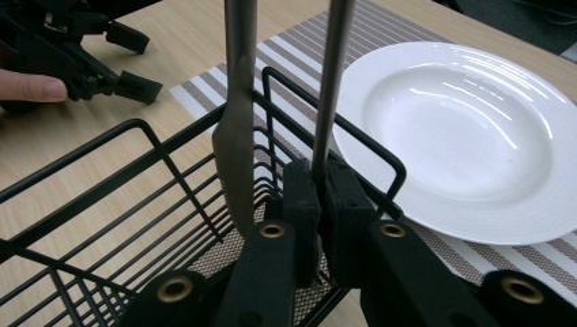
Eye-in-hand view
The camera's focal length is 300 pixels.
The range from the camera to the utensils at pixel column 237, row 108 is twelve centimetres.
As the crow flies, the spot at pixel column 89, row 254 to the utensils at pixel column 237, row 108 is eighteen centimetres.
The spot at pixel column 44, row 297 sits twenty centimetres from the camera.
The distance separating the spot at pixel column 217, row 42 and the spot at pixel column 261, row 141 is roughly sixteen centimetres.
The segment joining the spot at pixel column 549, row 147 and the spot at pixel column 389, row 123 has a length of twelve centimetres.
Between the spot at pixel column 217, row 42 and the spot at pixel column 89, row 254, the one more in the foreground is the spot at pixel column 89, row 254.
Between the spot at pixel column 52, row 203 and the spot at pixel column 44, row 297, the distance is eight centimetres.
